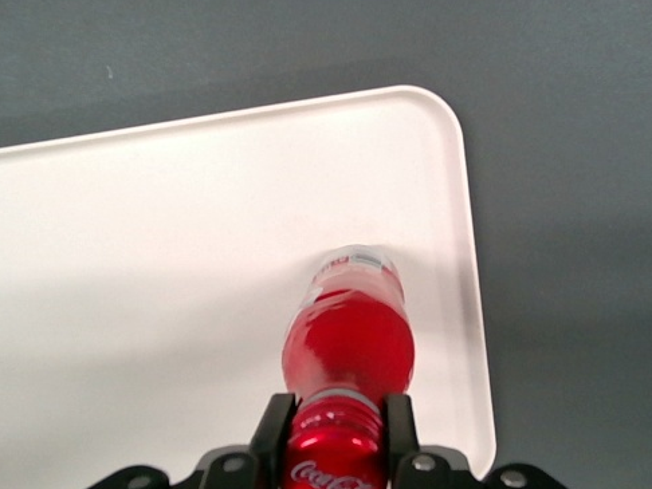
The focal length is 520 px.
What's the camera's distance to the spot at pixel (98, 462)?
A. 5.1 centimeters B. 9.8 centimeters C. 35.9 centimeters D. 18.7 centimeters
C.
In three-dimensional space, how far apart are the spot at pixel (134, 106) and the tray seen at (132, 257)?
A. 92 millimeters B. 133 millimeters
A.
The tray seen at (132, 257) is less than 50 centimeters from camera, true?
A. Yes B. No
A.
